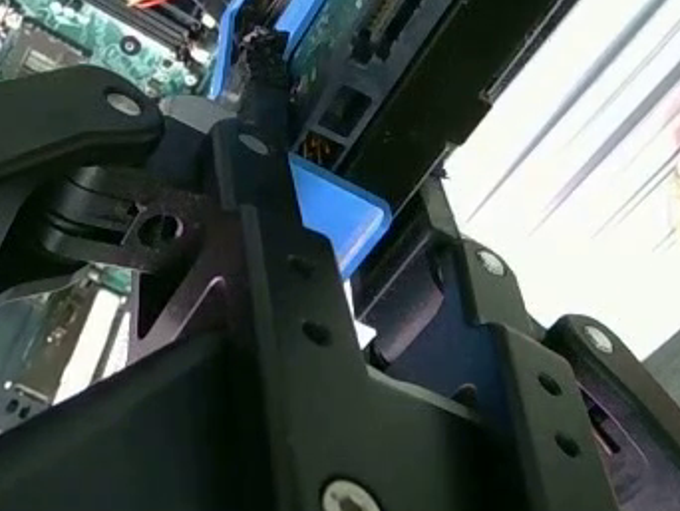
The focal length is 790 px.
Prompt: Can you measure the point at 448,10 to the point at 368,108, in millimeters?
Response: 20 millimeters

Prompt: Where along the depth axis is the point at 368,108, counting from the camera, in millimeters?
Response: It's 129 millimeters away.

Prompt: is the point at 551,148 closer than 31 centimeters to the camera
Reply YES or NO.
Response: NO

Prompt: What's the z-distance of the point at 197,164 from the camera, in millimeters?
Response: Maybe 113 millimeters.

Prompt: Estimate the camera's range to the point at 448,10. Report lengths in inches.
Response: Close to 4.8 inches.

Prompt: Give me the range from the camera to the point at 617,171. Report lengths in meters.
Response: 0.498 meters or so.

